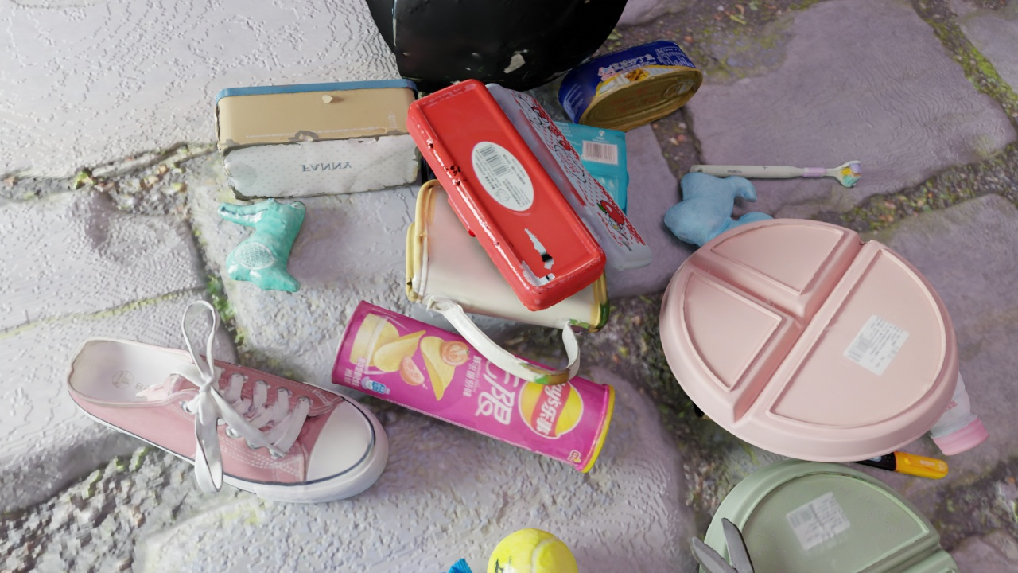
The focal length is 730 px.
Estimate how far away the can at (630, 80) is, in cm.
73.1
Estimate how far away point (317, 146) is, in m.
0.603
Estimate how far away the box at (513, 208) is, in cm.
59.4
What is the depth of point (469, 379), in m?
0.533
